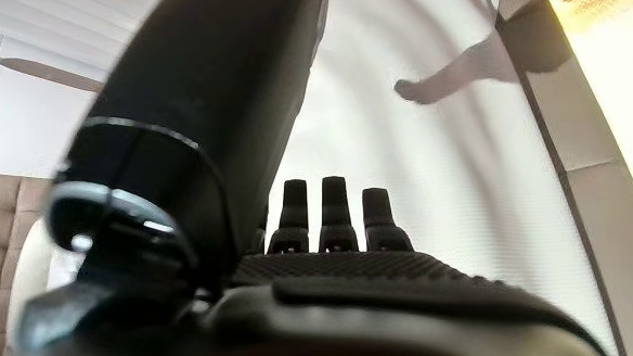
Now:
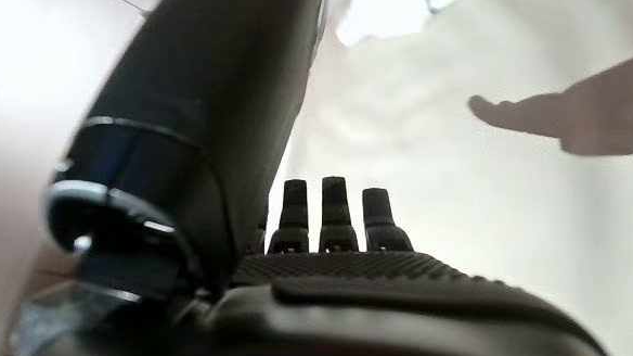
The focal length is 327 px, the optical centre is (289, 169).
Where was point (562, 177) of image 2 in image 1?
hidden
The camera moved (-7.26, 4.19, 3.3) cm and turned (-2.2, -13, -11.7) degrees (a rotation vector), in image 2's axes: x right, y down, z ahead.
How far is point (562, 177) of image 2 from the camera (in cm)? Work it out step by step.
Match in image 1: hidden, so can't triangulate
Depth ≈ 27.1 cm
